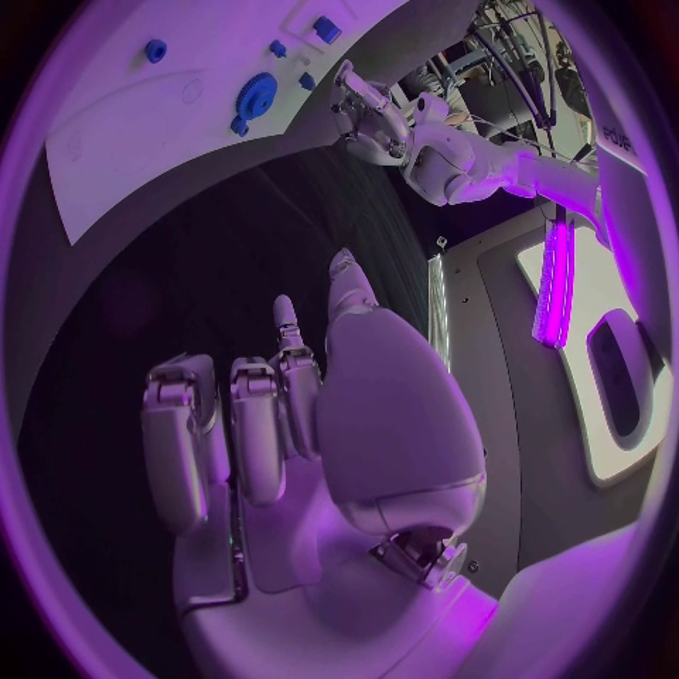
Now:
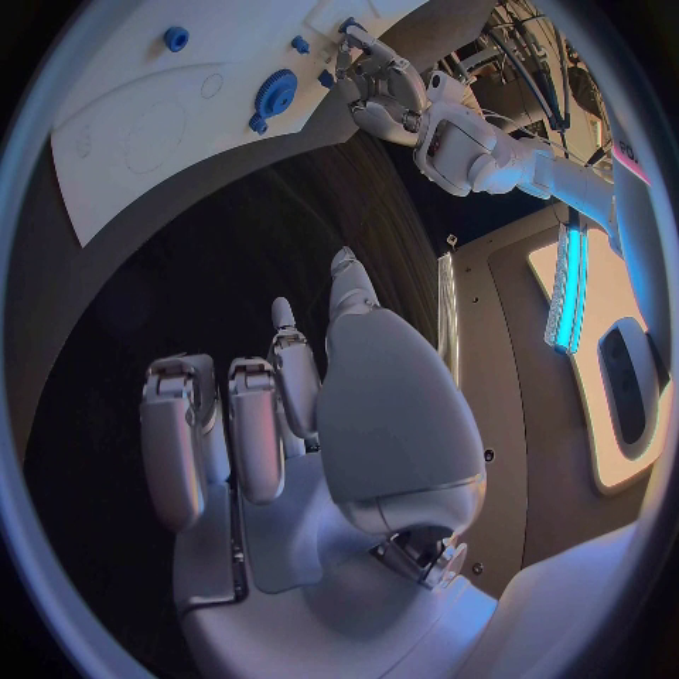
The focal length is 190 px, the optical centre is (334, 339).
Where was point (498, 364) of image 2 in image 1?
[489, 362]
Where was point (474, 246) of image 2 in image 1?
[464, 248]
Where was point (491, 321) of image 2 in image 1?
[481, 321]
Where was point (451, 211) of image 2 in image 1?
[441, 213]
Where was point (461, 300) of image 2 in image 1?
[451, 301]
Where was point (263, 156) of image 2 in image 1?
[248, 157]
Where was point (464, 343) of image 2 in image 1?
[455, 342]
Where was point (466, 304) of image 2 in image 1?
[456, 305]
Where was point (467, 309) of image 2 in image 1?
[457, 309]
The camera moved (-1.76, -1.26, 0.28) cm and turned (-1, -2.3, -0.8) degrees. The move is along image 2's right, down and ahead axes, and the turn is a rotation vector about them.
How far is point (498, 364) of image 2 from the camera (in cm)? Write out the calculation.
In image 1: (489, 362)
Lens distortion: too large to triangulate
Estimated depth ≈ 126.4 cm
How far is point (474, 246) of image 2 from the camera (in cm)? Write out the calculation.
In image 1: (464, 248)
Lens distortion: too large to triangulate
Estimated depth ≈ 227.2 cm
